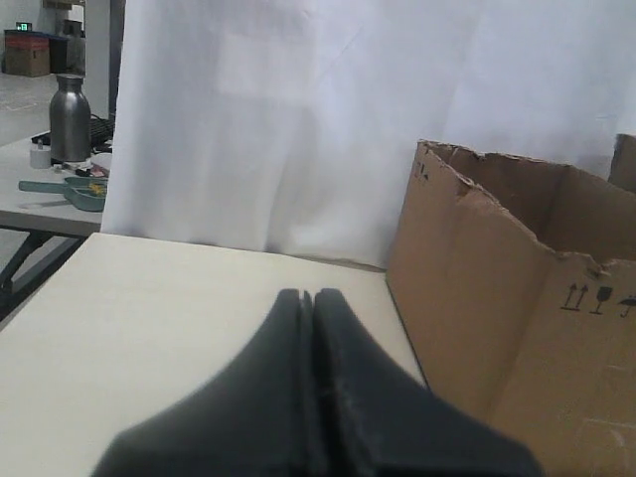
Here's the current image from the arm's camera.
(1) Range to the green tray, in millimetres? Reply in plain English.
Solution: 642 millimetres.
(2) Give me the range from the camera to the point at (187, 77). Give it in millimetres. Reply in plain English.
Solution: It's 565 millimetres away.
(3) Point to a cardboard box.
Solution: (498, 318)
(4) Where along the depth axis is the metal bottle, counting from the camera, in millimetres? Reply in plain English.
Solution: 811 millimetres, roughly.
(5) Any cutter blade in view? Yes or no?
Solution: No
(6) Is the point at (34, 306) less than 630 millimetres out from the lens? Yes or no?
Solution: Yes
